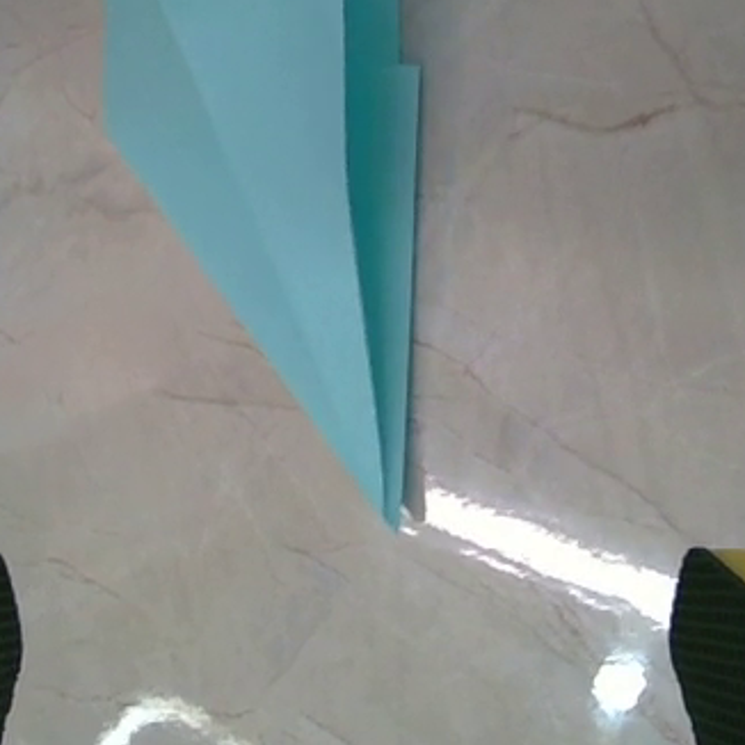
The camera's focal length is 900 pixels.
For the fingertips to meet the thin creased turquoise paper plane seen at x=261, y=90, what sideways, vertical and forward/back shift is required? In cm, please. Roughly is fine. Left: 2 centimetres, then up: 2 centimetres, then forward: 11 centimetres.
